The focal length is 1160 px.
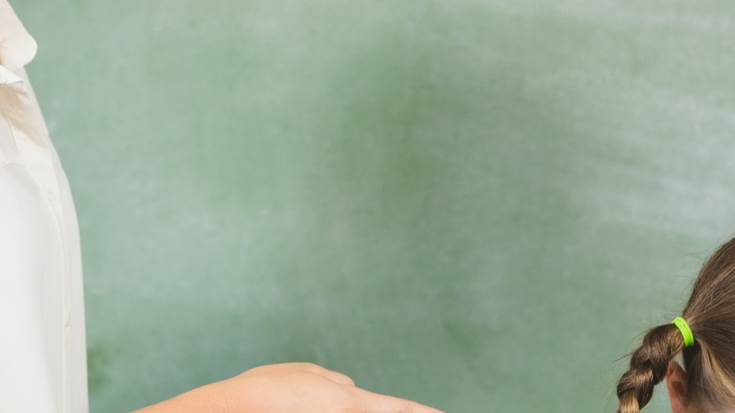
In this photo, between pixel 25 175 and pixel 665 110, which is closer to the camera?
pixel 25 175

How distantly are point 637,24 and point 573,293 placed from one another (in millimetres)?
404

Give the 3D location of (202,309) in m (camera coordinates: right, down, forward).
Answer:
(-0.25, 0.16, 1.79)

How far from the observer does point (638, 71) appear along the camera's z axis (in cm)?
168

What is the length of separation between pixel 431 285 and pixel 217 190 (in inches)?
13.9

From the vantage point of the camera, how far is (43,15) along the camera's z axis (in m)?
1.76

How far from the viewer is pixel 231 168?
5.78ft

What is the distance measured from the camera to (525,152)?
171 cm

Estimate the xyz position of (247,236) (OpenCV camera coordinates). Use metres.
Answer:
(-0.18, 0.05, 1.77)

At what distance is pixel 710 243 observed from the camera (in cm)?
171

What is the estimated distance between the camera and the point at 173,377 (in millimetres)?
1805

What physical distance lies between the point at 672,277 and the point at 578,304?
0.46 feet

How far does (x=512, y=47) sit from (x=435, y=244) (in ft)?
1.02

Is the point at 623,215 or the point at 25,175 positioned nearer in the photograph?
the point at 25,175

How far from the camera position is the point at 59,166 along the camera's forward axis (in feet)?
3.53

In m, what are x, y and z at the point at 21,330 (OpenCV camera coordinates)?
(-0.27, 0.10, 0.93)

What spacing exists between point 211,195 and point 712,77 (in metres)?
0.76

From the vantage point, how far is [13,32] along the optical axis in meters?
1.12

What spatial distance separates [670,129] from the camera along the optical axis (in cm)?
169

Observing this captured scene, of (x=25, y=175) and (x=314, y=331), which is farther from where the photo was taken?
(x=314, y=331)

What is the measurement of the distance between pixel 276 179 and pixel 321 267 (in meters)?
0.15
